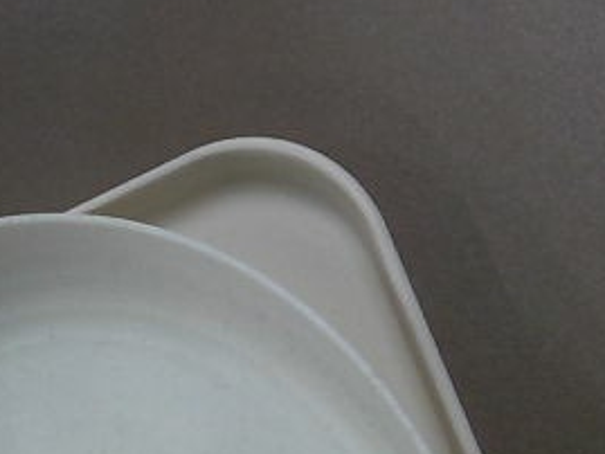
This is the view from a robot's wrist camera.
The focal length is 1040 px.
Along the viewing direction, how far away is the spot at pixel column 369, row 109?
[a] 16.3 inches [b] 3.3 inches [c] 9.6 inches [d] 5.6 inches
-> [c] 9.6 inches
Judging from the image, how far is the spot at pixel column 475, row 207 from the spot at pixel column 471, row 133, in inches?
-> 0.7 inches
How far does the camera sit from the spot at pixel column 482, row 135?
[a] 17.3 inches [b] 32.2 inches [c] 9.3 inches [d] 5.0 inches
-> [c] 9.3 inches
